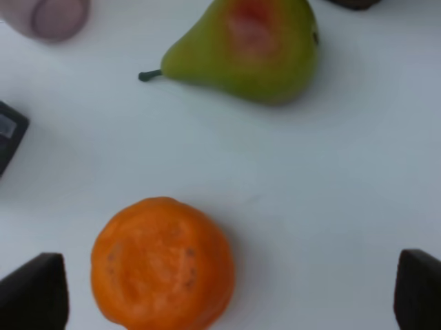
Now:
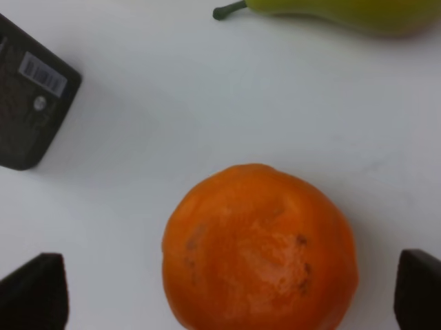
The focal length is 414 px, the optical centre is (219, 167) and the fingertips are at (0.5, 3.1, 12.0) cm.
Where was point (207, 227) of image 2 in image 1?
[124, 244]
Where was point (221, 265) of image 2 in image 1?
[133, 271]
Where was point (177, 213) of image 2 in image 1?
[102, 233]
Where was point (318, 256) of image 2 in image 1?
[200, 263]
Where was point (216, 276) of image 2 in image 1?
[129, 280]
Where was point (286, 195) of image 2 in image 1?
[182, 221]
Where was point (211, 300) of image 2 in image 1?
[125, 297]
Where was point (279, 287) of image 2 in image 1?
[173, 286]
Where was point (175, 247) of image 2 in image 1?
[100, 259]
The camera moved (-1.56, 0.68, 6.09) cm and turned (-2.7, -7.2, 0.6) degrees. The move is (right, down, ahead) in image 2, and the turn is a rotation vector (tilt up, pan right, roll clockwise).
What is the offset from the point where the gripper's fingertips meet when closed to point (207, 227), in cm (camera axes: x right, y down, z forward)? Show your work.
Same point in image 1: (124, 244)
Lens distortion: small
With the camera's turn undone = (124, 244) rotated by (2.7, 7.2, -0.6) degrees = (179, 223)
Shift in x = 179 - 207 = -28 px
Pixels from centre = 179 - 219 = -40 px
Depth = (focal length * move right - pixels from centre * move ahead) / shift = (414 * (-1.56) - (-40) * 6.09) / (-28) = (-645.84 - (-243.6)) / (-28) = -402.24 / (-28) = 14.4 cm
Right of the camera = (x - centre x) * depth / focal length = (207 - 219) * 14.4 / 414 = -0.4 cm
Down from the camera = (y - centre y) * depth / focal length = (227 - 167) * 14.4 / 414 = 2.1 cm
Offset = (right, down, depth) - fingertips = (-0.4, 2.1, 14.4) - (0.5, 3.1, 12.0) = (-0.9, -1.0, 2.4) cm
If I closed now, would that point be between the fingertips? no
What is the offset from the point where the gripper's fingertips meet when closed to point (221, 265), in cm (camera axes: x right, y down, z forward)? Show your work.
Same point in image 1: (133, 271)
Lens distortion: small
With the camera's turn undone = (133, 271) rotated by (2.7, 7.2, -0.6) degrees = (188, 249)
Shift in x = 188 - 221 = -33 px
Pixels from centre = 188 - 219 = -31 px
Depth = (focal length * move right - pixels from centre * move ahead) / shift = (414 * (-1.56) - (-31) * 6.09) / (-33) = (-645.84 - (-188.79)) / (-33) = -457.05 / (-33) = 13.8 cm
Right of the camera = (x - centre x) * depth / focal length = (221 - 219) * 13.8 / 414 = 0.1 cm
Down from the camera = (y - centre y) * depth / focal length = (265 - 167) * 13.8 / 414 = 3.3 cm
Offset = (right, down, depth) - fingertips = (0.1, 3.3, 13.8) - (0.5, 3.1, 12.0) = (-0.4, 0.2, 1.8) cm
If I closed now, would that point be between the fingertips? no
